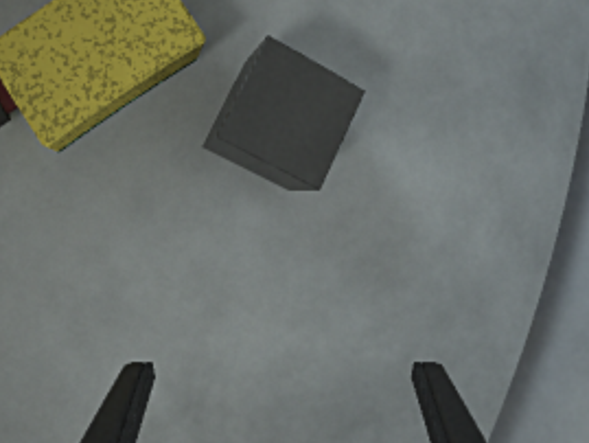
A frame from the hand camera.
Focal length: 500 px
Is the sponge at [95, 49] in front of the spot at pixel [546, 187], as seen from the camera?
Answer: yes
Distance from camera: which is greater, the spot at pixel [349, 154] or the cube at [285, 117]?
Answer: Between the spot at pixel [349, 154] and the cube at [285, 117], the object deeper in the scene is the spot at pixel [349, 154].
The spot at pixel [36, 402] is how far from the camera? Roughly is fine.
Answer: From the look of it, the spot at pixel [36, 402] is 0.25 m from the camera.
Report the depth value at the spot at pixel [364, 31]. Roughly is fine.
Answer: In camera coordinates, the spot at pixel [364, 31] has a depth of 0.30 m.
